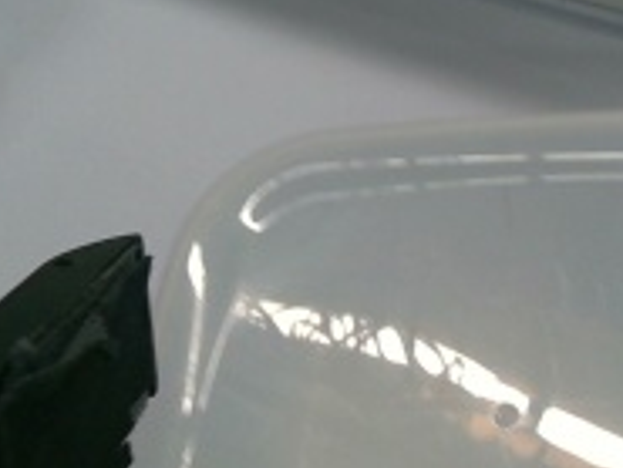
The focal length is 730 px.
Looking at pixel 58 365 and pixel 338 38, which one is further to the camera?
pixel 338 38

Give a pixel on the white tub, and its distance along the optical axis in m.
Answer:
(520, 331), 0.175 m

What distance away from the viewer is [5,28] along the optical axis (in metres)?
0.312

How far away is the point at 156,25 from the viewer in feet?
0.936

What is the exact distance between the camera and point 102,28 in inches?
11.58

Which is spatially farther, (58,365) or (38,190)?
(38,190)

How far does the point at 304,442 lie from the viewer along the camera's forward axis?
0.588 feet

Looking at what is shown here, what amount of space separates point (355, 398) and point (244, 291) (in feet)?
0.148

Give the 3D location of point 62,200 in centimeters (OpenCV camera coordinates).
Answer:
(-8.1, -1.1, 25.2)

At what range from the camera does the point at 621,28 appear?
21.8 cm

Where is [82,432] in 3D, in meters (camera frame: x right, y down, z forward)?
(-0.023, 0.020, 0.078)

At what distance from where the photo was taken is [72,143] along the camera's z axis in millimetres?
265

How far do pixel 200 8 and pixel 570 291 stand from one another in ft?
0.591

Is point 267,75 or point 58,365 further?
point 267,75

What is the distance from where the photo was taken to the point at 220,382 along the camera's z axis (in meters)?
0.193

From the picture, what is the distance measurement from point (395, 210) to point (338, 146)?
0.035 metres

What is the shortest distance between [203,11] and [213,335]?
13.9 cm

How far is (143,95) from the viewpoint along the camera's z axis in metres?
0.267
